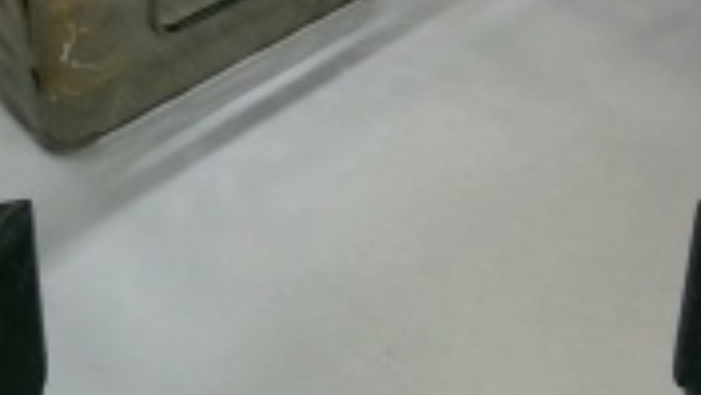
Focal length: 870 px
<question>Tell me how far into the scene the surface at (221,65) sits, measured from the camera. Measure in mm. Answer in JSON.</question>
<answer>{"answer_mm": 281}</answer>
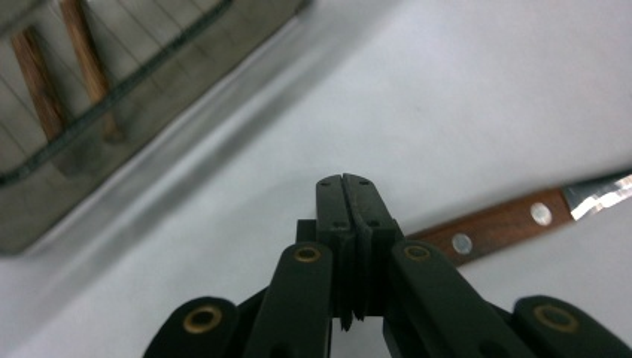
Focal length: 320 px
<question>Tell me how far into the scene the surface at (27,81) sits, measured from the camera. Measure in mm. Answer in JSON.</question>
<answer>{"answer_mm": 114}</answer>
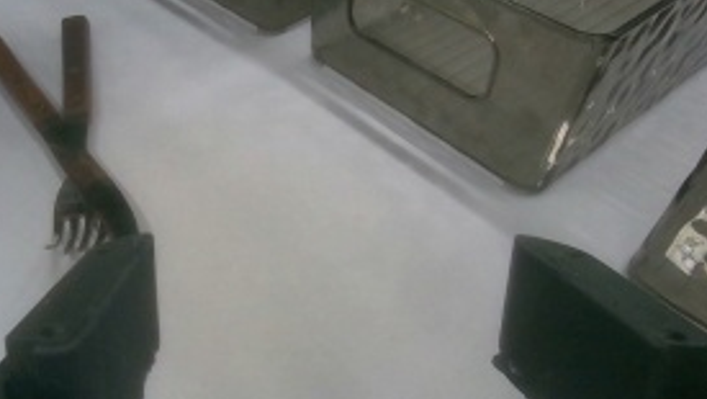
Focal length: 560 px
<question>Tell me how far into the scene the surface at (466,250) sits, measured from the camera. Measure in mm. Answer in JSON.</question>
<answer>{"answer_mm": 232}</answer>
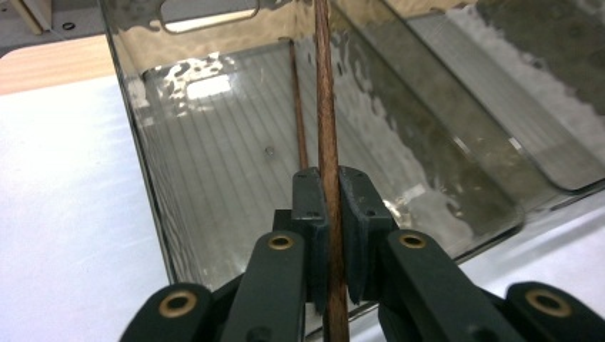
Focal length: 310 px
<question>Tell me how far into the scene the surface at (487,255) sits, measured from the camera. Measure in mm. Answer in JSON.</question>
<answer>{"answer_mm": 211}</answer>
